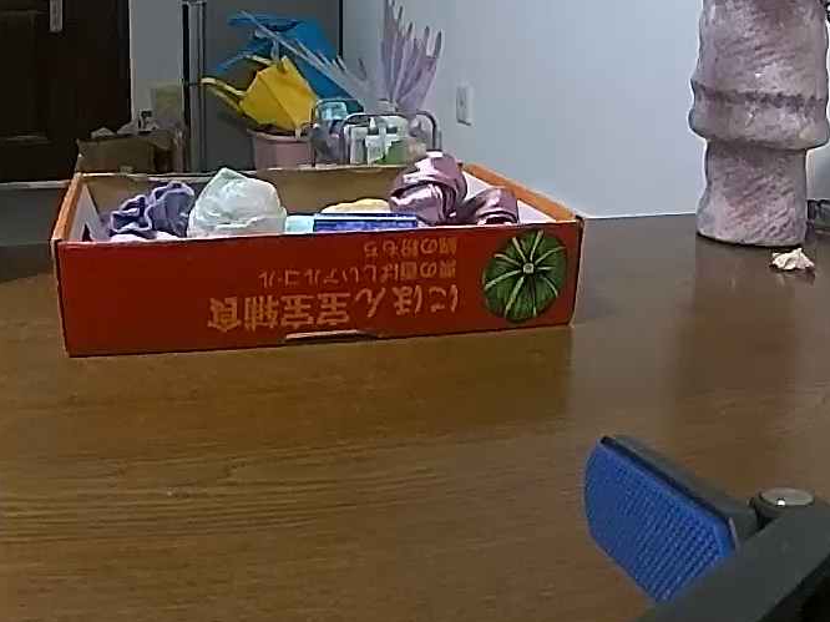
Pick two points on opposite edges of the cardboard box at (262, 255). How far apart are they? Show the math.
Actual span ~ 32.4 cm
Edge pixels: (54, 266), (581, 239)
Span in pixels = sqrt((581 - 54)**2 + (266 - 239)**2) = 528 px
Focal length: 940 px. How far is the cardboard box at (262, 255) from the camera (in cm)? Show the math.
Depth = focal length * actual span / span in pixels = 940 * 32.4 / 528 = 57.7 cm
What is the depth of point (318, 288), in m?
0.55
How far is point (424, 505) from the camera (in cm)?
37.8
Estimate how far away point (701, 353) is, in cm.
53.4
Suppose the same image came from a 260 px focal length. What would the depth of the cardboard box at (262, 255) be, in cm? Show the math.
Depth = focal length * actual span / span in pixels = 260 * 32.4 / 528 = 16.0 cm
